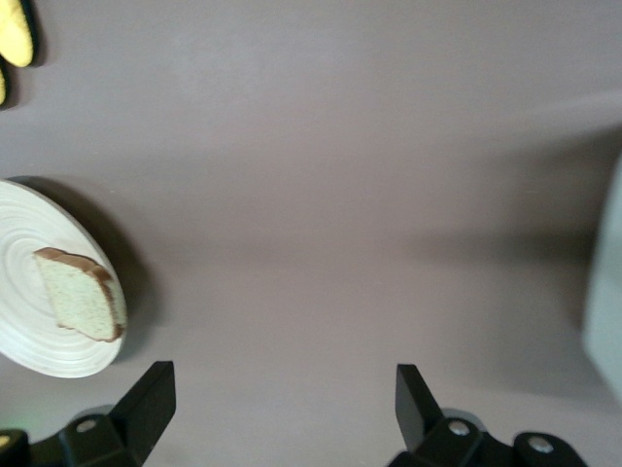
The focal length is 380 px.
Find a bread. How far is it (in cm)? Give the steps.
Position in the image: (85, 296)
Opposite edges: (71, 254), (100, 340)
Size in pixels = sqrt((100 - 71)^2 + (340 - 254)^2) = 91 px
Real size: about 11.6 cm
Distance from the camera = focal length * real size / size in pixels = 380 * 11.6 / 91 = 48.4 cm
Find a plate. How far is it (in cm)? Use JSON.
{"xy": [33, 223], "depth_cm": 47.9}
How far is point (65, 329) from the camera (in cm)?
54.9
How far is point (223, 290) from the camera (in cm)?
47.3
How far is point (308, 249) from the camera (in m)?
0.423
